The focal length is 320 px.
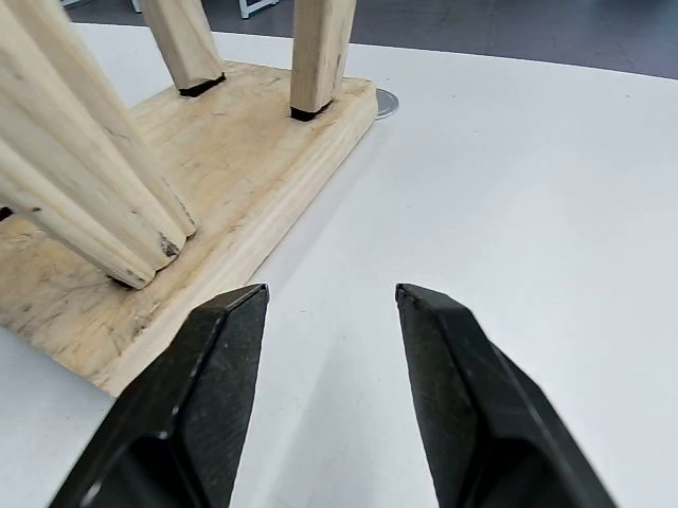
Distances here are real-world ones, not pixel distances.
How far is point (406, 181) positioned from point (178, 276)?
0.14 metres

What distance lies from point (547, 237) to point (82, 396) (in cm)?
22.8

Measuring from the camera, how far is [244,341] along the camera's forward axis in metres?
0.08

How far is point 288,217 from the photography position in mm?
179

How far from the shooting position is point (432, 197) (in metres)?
0.20

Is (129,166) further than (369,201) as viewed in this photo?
No

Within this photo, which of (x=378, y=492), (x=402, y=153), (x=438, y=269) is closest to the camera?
(x=378, y=492)

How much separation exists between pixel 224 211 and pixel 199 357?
0.369ft

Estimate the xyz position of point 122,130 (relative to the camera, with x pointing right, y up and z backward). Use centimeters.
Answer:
(-7.1, 4.8, -10.8)

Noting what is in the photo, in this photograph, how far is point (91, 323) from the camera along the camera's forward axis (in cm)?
12.3

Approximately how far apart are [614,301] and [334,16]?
20.0cm

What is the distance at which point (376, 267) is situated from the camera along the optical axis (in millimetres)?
164

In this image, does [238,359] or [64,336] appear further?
[64,336]

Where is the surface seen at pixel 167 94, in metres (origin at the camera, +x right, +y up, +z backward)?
(-0.132, 0.141, -0.253)

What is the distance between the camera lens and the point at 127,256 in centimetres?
12.3

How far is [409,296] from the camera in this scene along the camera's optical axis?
8.8 cm

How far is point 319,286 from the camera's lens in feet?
0.52

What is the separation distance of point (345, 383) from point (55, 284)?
130mm

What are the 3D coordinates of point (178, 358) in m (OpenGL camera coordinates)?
(-0.030, -0.016, -0.061)

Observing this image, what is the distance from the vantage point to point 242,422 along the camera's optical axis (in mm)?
77

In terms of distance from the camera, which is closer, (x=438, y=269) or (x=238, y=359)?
(x=238, y=359)

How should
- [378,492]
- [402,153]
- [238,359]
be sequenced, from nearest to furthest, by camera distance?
[238,359] < [378,492] < [402,153]

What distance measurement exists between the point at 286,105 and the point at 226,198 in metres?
0.10
